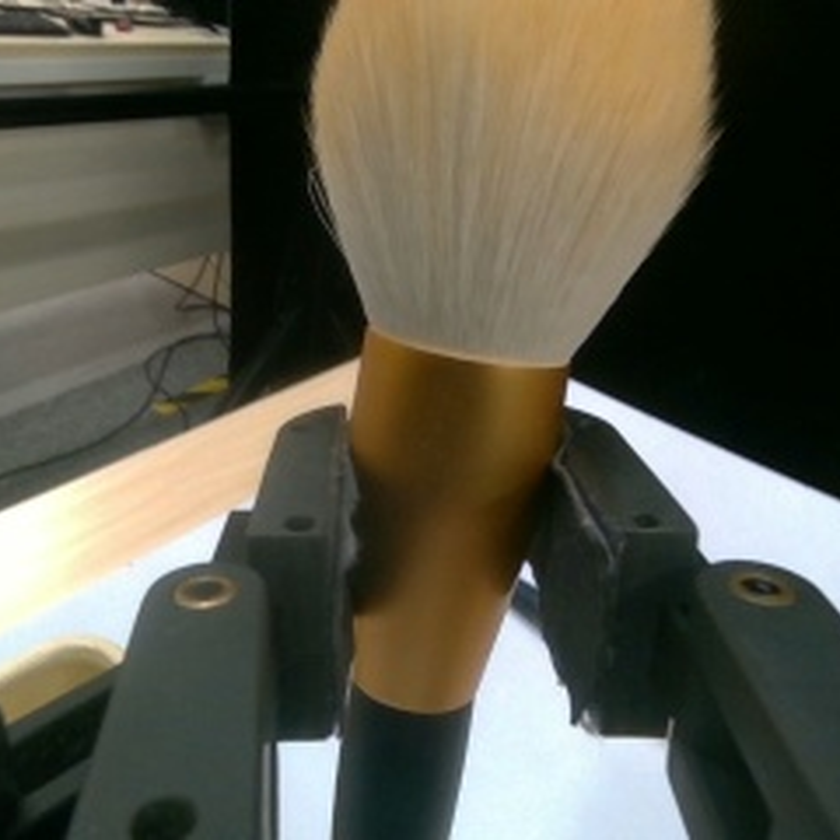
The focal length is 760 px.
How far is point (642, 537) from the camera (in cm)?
6.6
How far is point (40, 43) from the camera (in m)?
1.29
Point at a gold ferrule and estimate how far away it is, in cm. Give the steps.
Location: (456, 421)
Endpoints: (399, 704), (468, 361)
Size in pixels = √((468 - 399)² + (704 - 361)²) = 350 px
True size ≈ 4.1 cm
Distance = focal length · true size / size in pixels = 760 · 4.1 / 350 = 8.9 cm
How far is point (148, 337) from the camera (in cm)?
197.3
